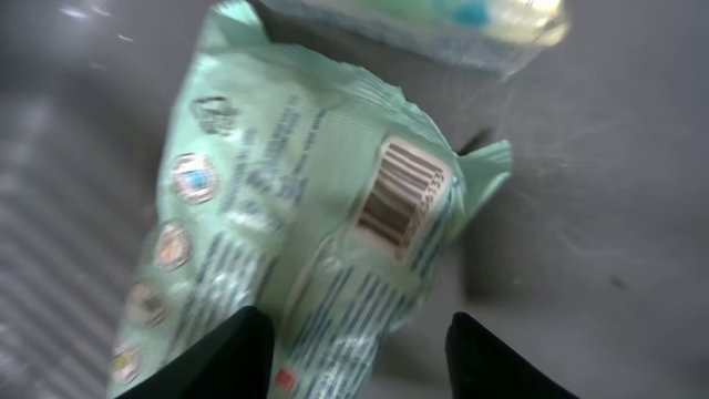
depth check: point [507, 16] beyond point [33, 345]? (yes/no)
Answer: No
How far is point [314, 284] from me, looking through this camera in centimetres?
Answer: 8.6
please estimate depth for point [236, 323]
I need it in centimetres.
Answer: 8.2
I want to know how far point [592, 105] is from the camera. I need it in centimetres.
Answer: 8.8
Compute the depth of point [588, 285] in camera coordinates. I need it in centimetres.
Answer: 9.9
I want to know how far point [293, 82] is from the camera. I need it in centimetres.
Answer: 8.3
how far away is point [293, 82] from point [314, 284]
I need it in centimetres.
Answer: 4.8
